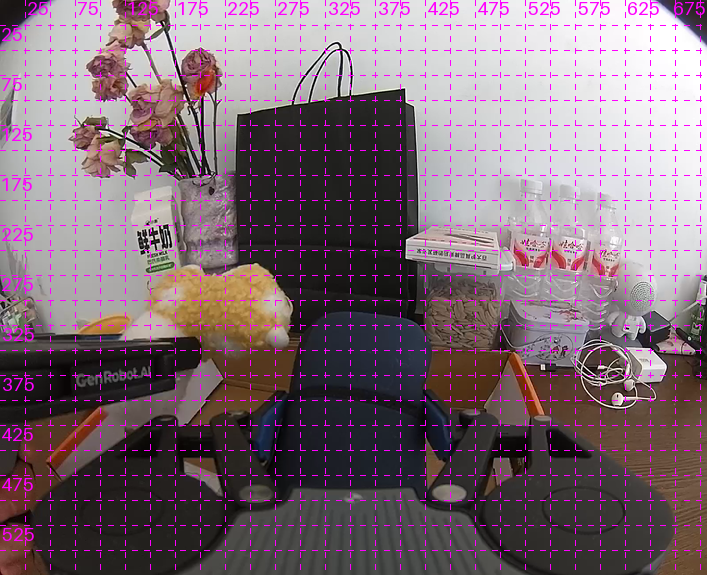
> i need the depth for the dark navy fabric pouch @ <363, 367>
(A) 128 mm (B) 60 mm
A
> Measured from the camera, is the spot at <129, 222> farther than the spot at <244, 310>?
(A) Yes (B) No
A
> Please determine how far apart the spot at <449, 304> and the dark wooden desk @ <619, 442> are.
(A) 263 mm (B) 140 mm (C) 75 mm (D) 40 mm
A
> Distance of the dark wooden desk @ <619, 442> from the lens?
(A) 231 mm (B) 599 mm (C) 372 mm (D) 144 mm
A
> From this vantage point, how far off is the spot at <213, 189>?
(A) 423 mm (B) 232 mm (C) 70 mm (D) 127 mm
A
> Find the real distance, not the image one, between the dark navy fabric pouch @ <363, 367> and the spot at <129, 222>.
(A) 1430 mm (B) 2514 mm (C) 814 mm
C
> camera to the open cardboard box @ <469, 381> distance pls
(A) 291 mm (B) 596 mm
A
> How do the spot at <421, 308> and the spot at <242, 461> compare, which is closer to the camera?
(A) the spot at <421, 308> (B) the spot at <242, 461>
B
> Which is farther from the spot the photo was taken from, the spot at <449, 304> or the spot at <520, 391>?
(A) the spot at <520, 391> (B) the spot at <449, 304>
B
